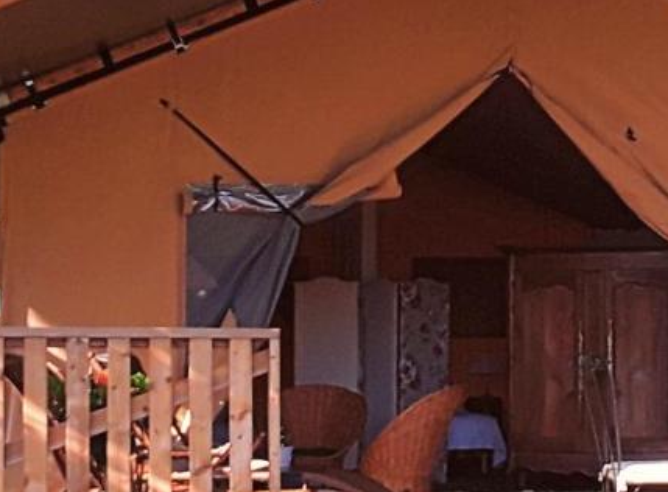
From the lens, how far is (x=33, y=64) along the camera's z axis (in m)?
7.00

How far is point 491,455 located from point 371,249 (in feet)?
5.69

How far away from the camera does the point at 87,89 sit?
289 inches

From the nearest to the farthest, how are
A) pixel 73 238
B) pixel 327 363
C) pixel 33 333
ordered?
1. pixel 33 333
2. pixel 73 238
3. pixel 327 363

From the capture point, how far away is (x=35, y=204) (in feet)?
24.0

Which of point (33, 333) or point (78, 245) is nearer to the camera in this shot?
point (33, 333)

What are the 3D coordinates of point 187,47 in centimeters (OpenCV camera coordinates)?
(-72, -98, 740)

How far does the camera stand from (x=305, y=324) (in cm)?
1070

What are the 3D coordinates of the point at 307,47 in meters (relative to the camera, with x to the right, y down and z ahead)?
(-0.13, -1.00, 7.52)

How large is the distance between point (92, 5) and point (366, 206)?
5.06 m

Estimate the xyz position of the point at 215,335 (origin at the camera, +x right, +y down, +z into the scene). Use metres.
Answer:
(-0.41, 0.31, 5.25)

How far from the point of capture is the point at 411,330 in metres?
11.1

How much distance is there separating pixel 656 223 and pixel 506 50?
3.84 feet

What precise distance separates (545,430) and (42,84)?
510 centimetres

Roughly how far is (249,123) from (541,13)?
1596mm

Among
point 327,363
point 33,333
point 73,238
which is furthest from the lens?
point 327,363

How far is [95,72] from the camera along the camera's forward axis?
24.0ft

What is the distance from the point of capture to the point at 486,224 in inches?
451

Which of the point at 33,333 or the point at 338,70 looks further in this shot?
the point at 338,70

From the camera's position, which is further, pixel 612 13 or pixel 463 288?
pixel 463 288

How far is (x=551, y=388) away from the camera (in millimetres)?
10928

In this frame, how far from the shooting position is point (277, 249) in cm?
738

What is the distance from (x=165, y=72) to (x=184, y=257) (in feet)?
3.03
